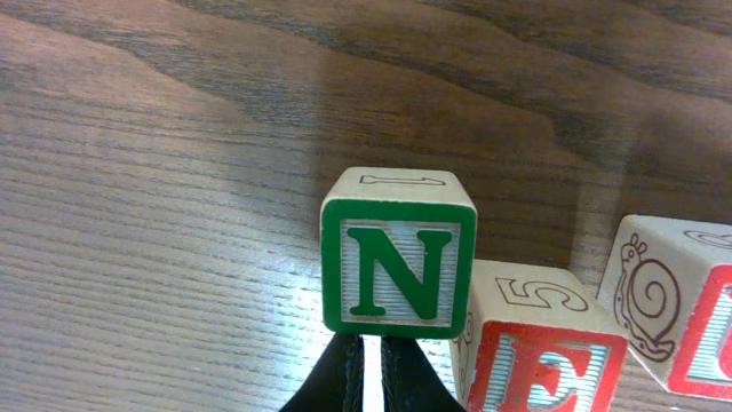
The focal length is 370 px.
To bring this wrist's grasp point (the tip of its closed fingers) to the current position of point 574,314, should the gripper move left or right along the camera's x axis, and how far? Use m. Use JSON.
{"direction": "right", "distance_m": 0.045}

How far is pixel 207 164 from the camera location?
0.101m

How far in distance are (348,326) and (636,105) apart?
8.5cm

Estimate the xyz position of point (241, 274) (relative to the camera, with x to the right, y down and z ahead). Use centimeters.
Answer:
(-3.8, 2.0, 11.0)

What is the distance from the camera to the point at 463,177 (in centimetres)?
9.7

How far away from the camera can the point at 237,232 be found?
0.107 meters

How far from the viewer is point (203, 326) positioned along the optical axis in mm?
117

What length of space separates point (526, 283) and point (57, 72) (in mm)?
133

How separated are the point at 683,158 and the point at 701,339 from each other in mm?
44

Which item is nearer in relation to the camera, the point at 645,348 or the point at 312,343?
the point at 645,348

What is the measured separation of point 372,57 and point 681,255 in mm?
80

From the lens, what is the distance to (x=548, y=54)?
0.087 m

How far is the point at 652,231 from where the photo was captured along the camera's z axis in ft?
0.283

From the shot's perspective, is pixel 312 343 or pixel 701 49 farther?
pixel 312 343

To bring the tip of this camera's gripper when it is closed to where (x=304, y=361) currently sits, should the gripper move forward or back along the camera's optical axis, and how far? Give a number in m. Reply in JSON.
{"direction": "forward", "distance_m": 0.022}

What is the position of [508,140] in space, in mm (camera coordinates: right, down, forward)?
(35, -17, 94)

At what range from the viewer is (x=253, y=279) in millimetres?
111

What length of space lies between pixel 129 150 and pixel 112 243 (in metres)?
0.030

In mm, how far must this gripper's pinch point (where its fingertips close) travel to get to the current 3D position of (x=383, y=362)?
12

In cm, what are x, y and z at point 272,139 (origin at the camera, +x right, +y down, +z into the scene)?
(-2.5, -1.8, 9.8)

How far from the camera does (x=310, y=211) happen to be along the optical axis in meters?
0.103

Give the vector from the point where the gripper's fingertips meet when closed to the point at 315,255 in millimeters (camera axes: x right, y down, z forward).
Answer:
(-14, -19, 12)

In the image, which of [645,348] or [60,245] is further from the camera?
[60,245]

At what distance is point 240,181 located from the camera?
0.102 metres

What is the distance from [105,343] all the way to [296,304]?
0.068 m
